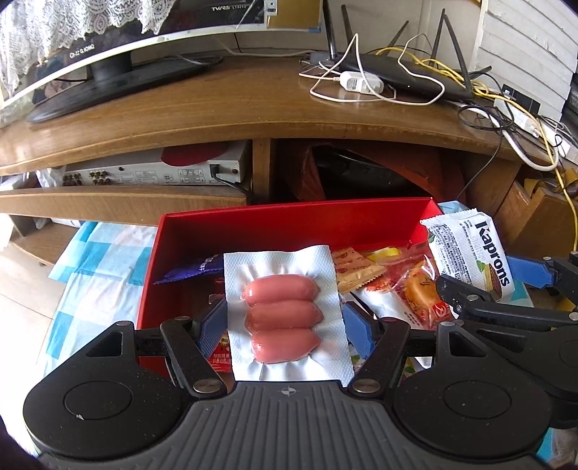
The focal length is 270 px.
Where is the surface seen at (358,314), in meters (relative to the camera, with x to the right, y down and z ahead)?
(0.033, 0.033, 0.120)

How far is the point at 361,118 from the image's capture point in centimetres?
24.9

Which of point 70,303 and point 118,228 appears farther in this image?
point 118,228

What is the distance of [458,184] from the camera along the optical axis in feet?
1.422

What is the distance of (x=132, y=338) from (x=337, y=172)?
1.151 feet

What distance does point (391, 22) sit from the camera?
42.3 centimetres

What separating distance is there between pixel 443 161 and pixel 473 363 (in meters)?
0.494

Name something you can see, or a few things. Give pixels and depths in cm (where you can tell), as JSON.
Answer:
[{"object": "wafer pack", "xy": [470, 253], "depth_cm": 15.5}, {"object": "wooden TV stand", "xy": [235, 109], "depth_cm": 25.7}, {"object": "silver player", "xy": [152, 170], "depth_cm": 31.1}, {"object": "red box", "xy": [289, 222], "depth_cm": 25.8}, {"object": "monitor", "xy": [90, 47]}]

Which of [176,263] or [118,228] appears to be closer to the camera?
[176,263]

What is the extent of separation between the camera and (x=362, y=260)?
249 mm

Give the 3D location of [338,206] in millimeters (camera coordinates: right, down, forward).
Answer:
(48, -35, 253)

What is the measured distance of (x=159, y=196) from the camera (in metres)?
0.281

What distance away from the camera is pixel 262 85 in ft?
1.046

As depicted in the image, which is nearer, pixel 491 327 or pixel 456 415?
pixel 456 415

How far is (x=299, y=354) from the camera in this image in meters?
0.132

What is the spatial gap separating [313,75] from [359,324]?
0.359 metres

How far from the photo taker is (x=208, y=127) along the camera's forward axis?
22.8 centimetres

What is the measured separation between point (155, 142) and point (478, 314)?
0.289 meters
